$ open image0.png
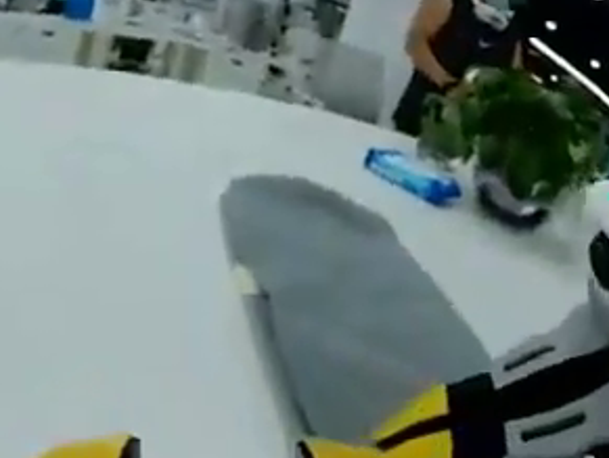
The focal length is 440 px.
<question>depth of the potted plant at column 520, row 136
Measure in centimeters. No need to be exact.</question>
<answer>71</answer>
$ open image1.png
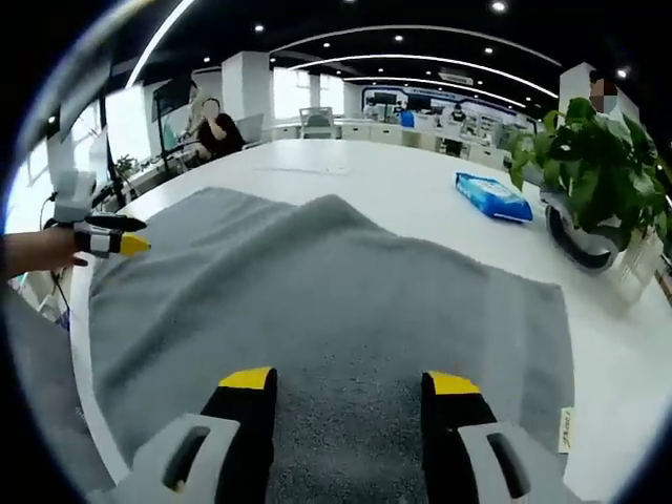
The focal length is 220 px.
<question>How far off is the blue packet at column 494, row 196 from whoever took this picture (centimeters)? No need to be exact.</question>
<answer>30</answer>
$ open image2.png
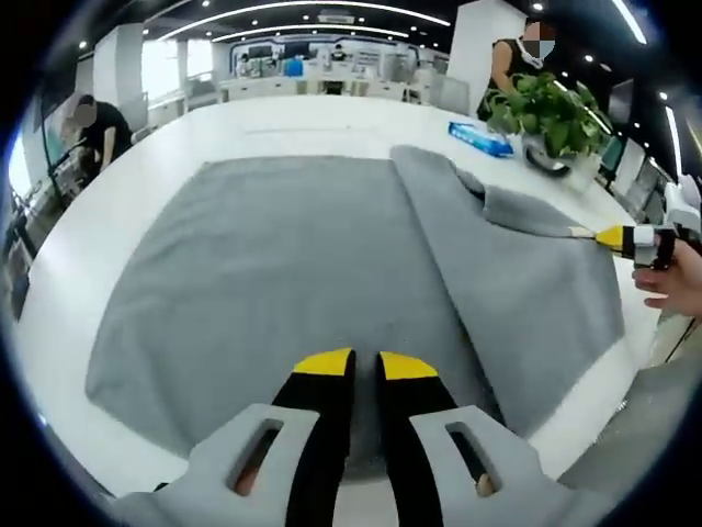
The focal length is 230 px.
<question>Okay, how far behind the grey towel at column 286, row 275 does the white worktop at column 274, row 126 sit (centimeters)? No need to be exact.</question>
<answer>26</answer>
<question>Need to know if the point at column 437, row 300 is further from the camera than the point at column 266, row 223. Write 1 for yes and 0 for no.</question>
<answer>0</answer>
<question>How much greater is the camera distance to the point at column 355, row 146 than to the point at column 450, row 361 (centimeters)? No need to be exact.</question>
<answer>23</answer>
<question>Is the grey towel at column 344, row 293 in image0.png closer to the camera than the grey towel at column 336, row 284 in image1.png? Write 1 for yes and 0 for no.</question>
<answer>0</answer>
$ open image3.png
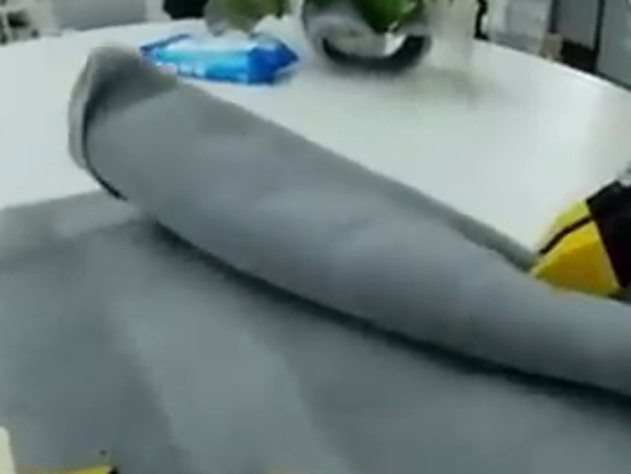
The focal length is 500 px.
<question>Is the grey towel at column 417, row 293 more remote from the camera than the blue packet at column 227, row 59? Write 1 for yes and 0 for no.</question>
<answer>0</answer>
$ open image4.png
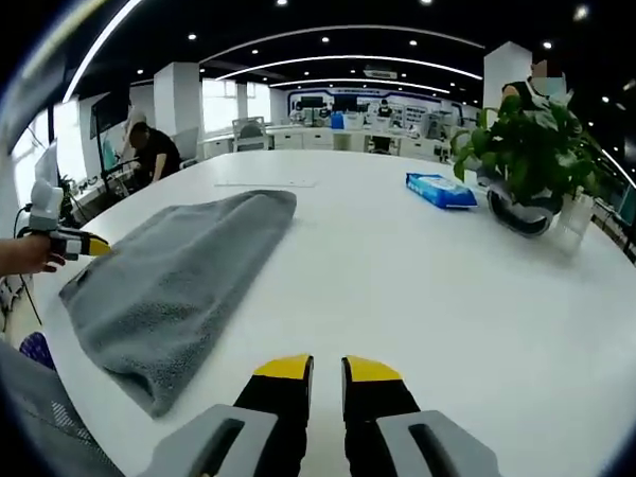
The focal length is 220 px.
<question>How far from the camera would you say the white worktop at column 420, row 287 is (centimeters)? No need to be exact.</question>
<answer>22</answer>
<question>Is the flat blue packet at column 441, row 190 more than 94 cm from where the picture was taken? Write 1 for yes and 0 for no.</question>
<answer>0</answer>
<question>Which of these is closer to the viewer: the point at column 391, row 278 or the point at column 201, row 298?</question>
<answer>point at column 201, row 298</answer>
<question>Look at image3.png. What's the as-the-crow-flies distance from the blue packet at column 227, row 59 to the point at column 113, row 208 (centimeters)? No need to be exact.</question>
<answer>34</answer>
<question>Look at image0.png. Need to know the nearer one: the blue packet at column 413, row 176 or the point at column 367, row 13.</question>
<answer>blue packet at column 413, row 176</answer>
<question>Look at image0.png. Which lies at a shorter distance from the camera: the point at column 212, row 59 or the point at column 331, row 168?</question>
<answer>point at column 331, row 168</answer>
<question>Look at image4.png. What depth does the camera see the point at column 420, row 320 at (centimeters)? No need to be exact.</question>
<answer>18</answer>
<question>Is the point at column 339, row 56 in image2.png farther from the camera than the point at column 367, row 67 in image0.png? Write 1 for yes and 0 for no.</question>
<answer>1</answer>
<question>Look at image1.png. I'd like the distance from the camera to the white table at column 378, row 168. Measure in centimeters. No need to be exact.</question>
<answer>51</answer>
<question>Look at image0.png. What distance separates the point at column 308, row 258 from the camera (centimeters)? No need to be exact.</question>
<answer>39</answer>
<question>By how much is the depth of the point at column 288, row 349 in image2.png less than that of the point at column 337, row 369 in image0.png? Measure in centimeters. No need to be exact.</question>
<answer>15</answer>
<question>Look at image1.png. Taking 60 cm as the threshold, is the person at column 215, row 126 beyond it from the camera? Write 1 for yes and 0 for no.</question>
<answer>1</answer>
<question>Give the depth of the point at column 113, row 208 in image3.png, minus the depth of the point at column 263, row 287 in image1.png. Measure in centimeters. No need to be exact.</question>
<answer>4</answer>
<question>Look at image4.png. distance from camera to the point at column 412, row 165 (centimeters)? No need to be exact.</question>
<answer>79</answer>
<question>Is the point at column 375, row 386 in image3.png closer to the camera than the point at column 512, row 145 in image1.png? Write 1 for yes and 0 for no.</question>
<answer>1</answer>
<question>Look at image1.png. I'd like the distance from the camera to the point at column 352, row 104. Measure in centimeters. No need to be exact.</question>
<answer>532</answer>
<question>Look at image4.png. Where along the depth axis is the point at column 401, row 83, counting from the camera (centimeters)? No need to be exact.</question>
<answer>497</answer>
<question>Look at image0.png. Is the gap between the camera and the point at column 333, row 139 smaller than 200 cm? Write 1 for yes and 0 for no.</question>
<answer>1</answer>
